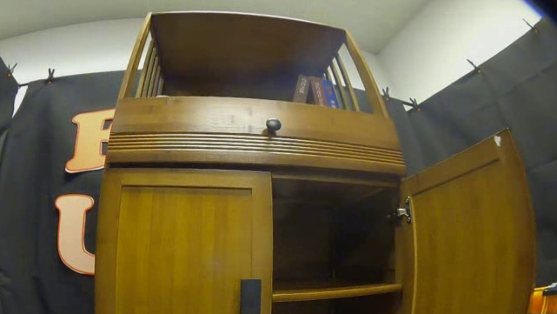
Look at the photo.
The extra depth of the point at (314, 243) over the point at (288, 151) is 292 mm.
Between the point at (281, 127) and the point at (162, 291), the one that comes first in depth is the point at (162, 291).
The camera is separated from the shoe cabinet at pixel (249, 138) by 472 mm.
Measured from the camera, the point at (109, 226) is 350 mm away.
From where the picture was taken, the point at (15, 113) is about 814 mm away.
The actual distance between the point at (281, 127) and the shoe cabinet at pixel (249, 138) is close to 66 mm.
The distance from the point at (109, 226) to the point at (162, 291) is 142 mm.
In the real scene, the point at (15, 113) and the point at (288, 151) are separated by 1209 mm, point to point.
